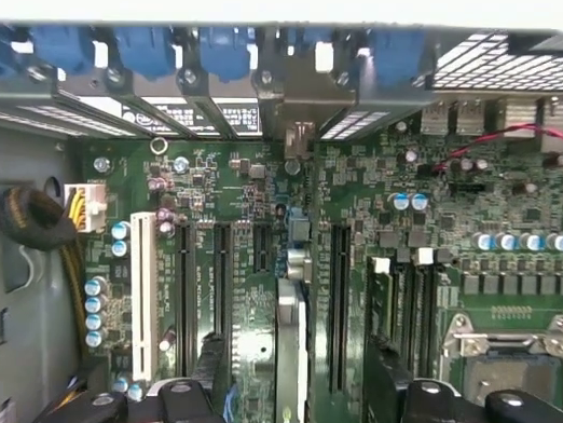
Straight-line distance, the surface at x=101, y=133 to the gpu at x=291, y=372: 0.137 m.
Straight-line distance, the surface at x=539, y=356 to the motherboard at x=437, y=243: 0.085 m.
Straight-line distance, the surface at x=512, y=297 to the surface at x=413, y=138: 0.102 m.
